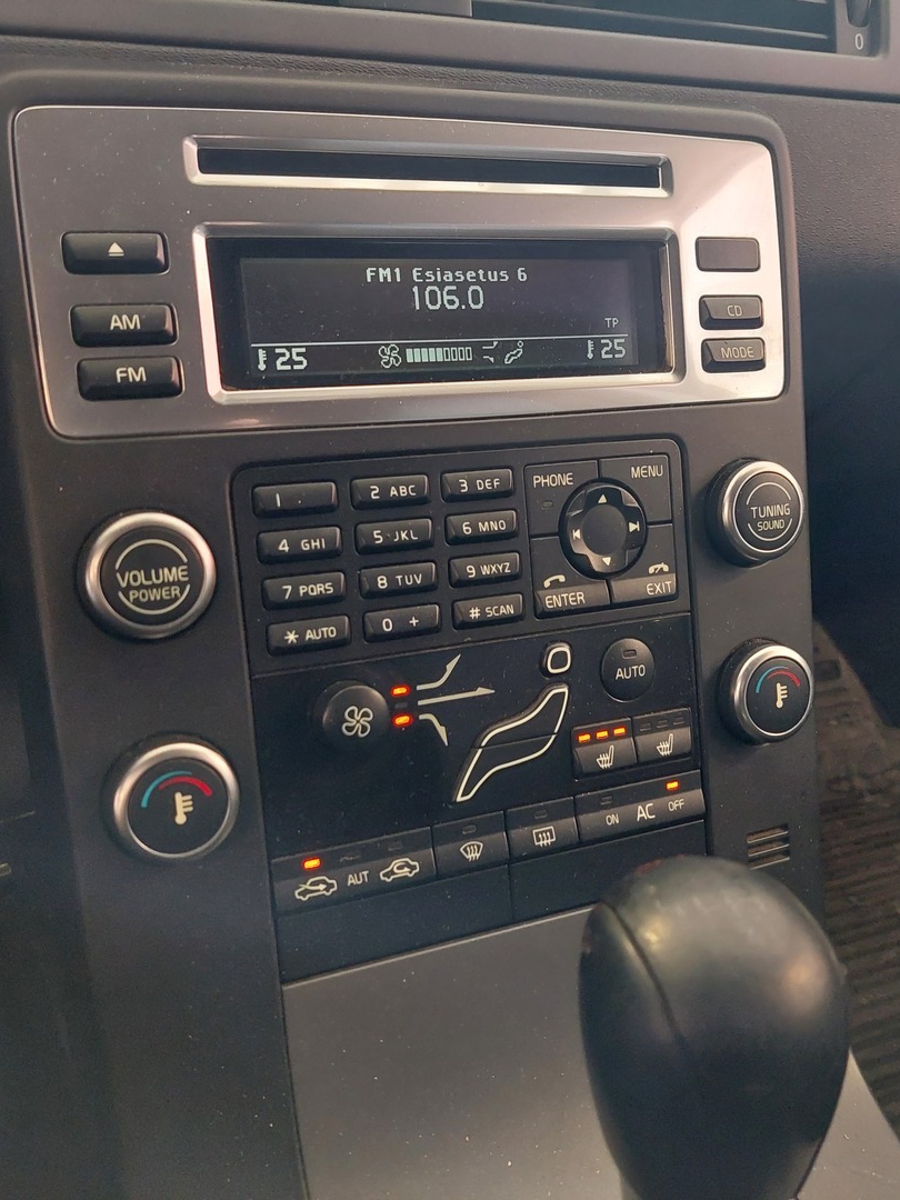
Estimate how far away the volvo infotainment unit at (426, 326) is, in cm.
31.3
